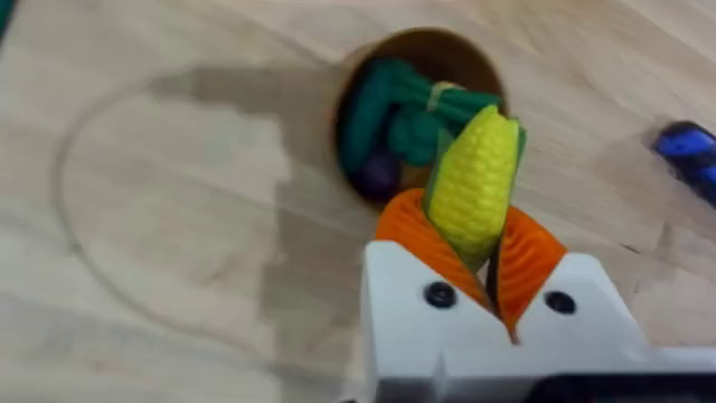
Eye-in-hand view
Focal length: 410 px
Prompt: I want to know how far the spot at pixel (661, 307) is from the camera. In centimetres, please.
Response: 49.1 centimetres.

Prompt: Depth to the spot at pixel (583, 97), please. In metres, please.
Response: 0.448 metres.

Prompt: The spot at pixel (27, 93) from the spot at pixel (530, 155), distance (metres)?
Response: 0.467 metres.

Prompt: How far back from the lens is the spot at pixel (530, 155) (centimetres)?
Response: 43.8 centimetres.

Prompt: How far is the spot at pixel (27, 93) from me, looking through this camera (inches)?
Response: 12.8 inches.

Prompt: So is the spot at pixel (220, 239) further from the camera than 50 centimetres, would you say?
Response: No.

